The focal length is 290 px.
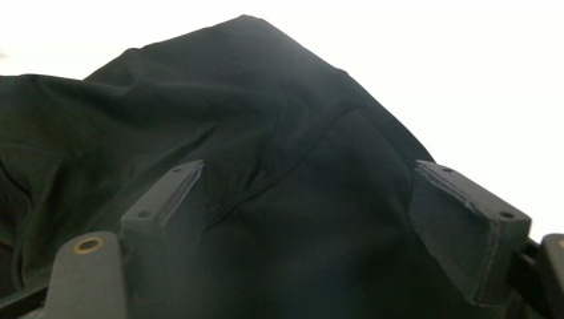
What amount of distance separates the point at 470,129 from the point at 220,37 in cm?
18.0

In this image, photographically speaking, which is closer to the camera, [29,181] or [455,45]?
[29,181]

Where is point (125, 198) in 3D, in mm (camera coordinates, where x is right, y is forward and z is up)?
(-82, 152, -21)

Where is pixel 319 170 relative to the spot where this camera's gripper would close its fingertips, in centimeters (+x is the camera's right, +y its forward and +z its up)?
(1.2, 4.6, 0.0)

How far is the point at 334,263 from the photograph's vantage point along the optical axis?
0.405ft

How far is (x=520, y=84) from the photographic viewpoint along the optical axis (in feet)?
0.626

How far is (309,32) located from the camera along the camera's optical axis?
9.09 inches

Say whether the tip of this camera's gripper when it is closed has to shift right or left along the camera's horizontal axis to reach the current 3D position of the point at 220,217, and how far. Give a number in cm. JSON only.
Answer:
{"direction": "left", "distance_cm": 4.0}

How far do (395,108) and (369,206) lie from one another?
0.076m

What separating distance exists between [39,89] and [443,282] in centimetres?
26.5

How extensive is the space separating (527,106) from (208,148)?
0.200 meters

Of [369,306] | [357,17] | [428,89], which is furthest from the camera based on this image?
[357,17]

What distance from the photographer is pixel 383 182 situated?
0.154 meters

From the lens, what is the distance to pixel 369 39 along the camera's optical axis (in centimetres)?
22.3

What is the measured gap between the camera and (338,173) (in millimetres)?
157

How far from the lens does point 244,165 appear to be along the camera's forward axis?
0.528 ft

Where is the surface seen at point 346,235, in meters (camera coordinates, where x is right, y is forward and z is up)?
(0.030, 0.133, -0.035)

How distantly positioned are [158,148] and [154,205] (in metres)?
0.112

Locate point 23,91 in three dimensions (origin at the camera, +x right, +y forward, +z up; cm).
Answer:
(-17.6, 19.5, 4.6)

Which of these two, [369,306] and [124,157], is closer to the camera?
[369,306]

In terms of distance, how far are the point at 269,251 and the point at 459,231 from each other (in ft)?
0.267

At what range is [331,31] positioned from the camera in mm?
230

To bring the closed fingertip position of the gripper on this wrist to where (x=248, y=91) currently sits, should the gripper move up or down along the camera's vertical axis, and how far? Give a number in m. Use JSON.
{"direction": "up", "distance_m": 0.050}

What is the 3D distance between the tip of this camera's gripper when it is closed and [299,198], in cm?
3.7

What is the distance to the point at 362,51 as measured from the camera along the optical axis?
0.216 metres

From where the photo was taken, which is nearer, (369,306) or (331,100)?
(369,306)

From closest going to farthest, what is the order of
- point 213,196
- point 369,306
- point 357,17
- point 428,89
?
point 369,306 → point 213,196 → point 428,89 → point 357,17
